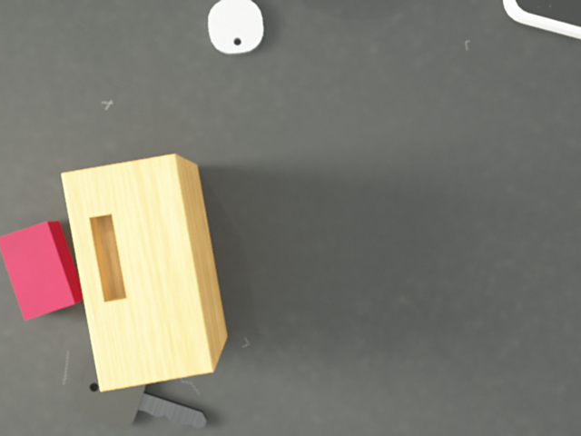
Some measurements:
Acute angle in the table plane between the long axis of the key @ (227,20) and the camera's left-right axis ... 84°
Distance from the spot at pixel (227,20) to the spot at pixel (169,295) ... 12.7 cm
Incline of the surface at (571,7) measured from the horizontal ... 0°
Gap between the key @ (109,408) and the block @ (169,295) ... 0.6 cm
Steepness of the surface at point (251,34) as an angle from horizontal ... 0°
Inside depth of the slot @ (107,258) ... 1.0 cm
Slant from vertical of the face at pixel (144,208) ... 90°
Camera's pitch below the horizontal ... 88°
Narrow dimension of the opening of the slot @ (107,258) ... 0.8 cm
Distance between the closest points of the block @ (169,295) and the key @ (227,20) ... 5.1 cm
